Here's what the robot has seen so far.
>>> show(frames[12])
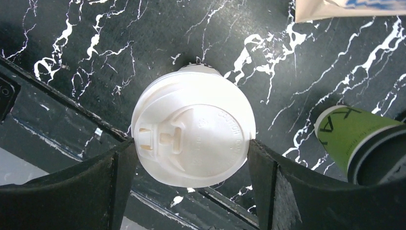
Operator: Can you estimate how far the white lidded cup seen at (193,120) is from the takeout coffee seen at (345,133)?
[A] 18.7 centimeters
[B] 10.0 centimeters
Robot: [A] 18.7 centimeters
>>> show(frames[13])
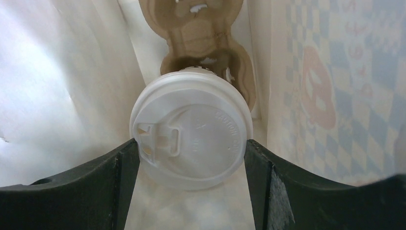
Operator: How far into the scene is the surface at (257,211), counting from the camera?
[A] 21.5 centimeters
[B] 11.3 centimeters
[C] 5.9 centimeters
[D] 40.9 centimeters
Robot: [B] 11.3 centimeters
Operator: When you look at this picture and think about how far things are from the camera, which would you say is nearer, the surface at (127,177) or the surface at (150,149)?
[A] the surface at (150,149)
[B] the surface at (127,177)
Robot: [B] the surface at (127,177)
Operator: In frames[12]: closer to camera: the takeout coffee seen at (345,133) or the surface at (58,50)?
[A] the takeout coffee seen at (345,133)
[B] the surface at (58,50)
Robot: [A] the takeout coffee seen at (345,133)
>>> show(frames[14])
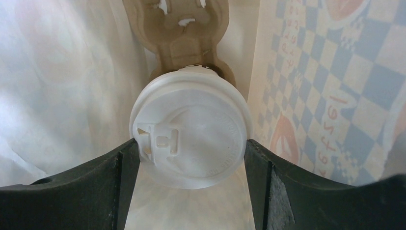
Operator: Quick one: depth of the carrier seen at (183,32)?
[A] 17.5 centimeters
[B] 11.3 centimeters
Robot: [A] 17.5 centimeters
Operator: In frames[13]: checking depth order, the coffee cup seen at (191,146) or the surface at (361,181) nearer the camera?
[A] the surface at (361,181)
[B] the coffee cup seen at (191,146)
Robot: [B] the coffee cup seen at (191,146)
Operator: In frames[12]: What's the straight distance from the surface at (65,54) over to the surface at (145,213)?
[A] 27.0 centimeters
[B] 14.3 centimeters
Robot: [A] 27.0 centimeters
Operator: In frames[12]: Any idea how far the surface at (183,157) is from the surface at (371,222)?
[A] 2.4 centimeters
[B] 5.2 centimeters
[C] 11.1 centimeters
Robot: [C] 11.1 centimeters
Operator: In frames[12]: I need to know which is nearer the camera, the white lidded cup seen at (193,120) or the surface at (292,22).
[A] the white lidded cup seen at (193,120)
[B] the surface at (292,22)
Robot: [A] the white lidded cup seen at (193,120)
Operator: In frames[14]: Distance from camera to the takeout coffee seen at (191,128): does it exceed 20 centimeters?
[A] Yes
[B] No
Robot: [B] No
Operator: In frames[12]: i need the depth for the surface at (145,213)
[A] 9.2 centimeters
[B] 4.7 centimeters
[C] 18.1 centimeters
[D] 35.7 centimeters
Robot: [D] 35.7 centimeters
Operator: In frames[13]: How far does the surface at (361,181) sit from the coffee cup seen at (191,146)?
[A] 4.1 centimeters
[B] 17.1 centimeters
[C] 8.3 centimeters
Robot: [B] 17.1 centimeters
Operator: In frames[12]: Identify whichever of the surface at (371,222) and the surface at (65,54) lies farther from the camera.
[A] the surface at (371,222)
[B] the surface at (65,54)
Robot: [B] the surface at (65,54)
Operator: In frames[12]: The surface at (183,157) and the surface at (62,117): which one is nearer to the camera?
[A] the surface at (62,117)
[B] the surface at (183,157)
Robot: [B] the surface at (183,157)
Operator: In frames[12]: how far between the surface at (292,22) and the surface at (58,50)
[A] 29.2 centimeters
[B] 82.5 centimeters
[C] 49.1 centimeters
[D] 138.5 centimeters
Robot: [A] 29.2 centimeters
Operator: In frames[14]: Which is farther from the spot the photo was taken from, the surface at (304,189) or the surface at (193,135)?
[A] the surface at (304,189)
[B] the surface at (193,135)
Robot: [B] the surface at (193,135)
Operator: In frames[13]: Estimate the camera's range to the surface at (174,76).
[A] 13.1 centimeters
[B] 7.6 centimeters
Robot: [A] 13.1 centimeters
